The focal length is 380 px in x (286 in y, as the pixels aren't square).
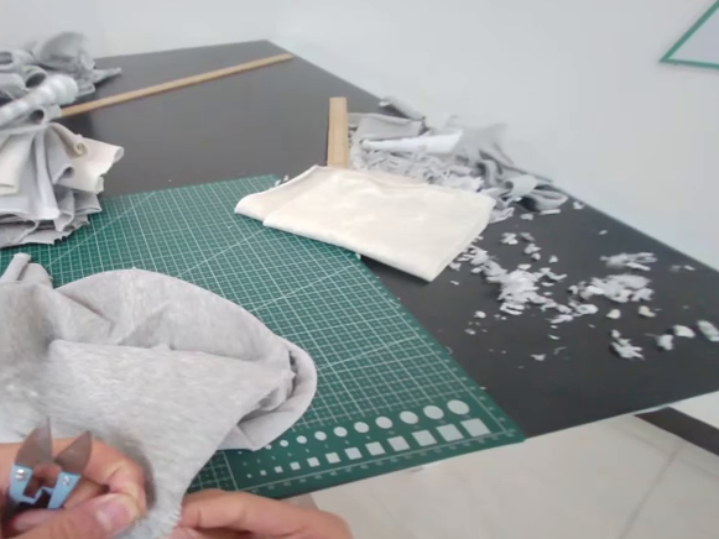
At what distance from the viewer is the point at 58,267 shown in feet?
1.010

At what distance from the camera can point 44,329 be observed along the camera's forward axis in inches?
8.86

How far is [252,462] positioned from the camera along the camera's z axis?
0.210 meters

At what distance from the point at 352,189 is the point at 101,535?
461 millimetres

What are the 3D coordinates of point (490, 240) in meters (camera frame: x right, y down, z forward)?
(0.118, -0.032, 0.485)

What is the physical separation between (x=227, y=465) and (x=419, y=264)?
0.955ft

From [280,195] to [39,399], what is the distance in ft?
1.223

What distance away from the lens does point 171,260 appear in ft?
1.161

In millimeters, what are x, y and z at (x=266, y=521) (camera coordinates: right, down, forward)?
(-30, 134, 132)

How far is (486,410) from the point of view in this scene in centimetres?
29.8

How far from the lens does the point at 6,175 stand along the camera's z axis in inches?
10.84

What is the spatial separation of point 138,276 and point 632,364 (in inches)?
15.14

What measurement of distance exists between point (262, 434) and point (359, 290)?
19.8 centimetres

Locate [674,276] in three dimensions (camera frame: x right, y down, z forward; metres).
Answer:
(0.260, 0.020, 0.491)

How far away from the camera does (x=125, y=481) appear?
0.106 m

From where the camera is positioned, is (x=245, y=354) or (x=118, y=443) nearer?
(x=118, y=443)

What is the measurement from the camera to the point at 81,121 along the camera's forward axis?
0.725 metres

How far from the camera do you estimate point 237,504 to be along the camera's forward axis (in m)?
0.130

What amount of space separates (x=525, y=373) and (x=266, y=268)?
231 millimetres
